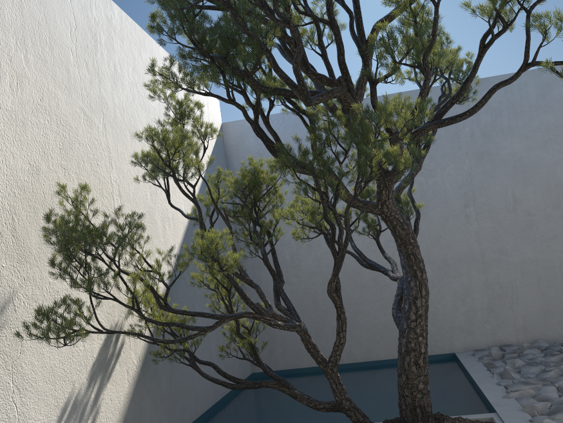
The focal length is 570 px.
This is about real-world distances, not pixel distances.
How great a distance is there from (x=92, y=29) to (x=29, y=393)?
7.35ft

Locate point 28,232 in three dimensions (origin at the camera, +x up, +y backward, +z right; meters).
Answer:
(-0.10, -2.65, -1.16)

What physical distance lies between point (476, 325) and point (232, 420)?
2784mm

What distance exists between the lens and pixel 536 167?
5720mm

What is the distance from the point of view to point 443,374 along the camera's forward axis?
4.97m

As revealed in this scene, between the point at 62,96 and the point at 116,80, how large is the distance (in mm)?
757

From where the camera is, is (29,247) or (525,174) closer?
(29,247)

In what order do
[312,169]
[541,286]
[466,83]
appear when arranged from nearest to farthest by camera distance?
[466,83] < [312,169] < [541,286]

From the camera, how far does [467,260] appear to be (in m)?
5.77

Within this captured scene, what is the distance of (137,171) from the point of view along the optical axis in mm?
3960

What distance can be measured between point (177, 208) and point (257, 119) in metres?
0.89

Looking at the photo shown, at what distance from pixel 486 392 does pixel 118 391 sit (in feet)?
8.26

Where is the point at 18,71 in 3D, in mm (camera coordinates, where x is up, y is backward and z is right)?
(659, -2794, -1249)

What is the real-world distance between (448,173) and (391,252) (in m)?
1.00

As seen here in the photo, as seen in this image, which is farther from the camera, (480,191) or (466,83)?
(480,191)

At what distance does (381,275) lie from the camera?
591cm

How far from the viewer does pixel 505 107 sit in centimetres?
583

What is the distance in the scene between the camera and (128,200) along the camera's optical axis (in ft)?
12.3

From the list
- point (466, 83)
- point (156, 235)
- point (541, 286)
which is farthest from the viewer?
point (541, 286)

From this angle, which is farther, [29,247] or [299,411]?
[299,411]

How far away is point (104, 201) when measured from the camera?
342 cm

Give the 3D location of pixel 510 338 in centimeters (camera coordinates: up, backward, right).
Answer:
(-128, -562, 231)

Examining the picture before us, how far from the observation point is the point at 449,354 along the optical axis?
5717mm
